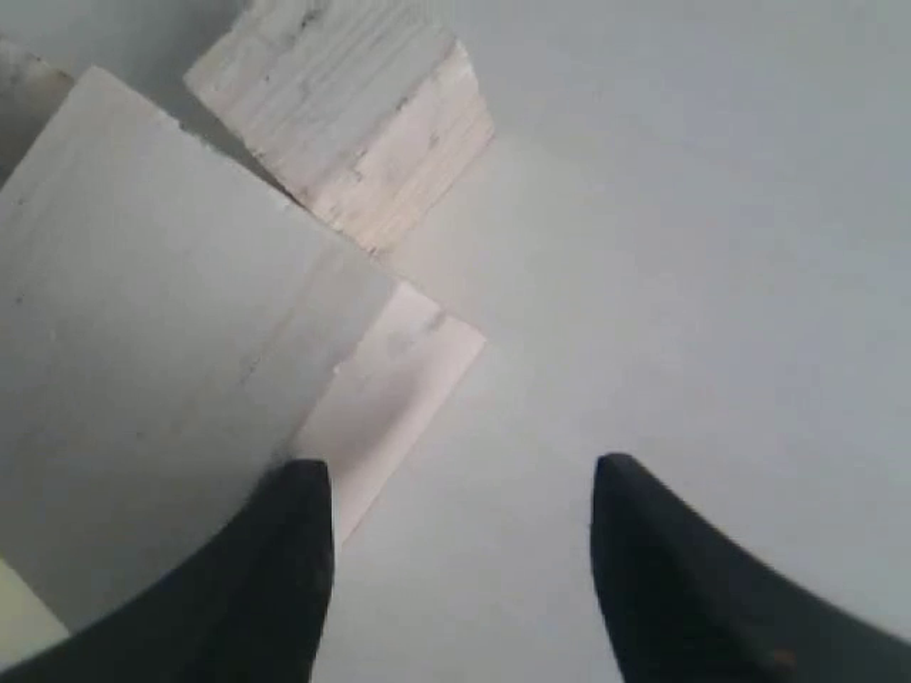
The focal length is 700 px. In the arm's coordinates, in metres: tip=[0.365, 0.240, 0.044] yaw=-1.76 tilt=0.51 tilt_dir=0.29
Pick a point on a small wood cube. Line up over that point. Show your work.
Small wood cube: pixel (352, 98)
Going straight down, the gripper lands at: (520, 462)
Offset right in the image ≈ -0.031 m
Offset up in the image ≈ 0.085 m
Image right, in the arm's axes = (cos(yaw), sin(yaw)) = (cos(-1.76), sin(-1.76)) = (-0.188, -0.982)
Image up, in the arm's axes = (-sin(yaw), cos(yaw)) = (0.982, -0.188)
Move = offset right × image right + offset up × image up = -0.031 × (-0.188, -0.982) + 0.085 × (0.982, -0.188) = (0.089, 0.014) m
New position = tip + move = (0.365, 0.240) + (0.089, 0.014) = (0.454, 0.254) m
Length of the move = √(0.089² + 0.014²) = 0.090 m
Lined up already (within 0.02 m)? 0.090 ≥ 0.02, so no
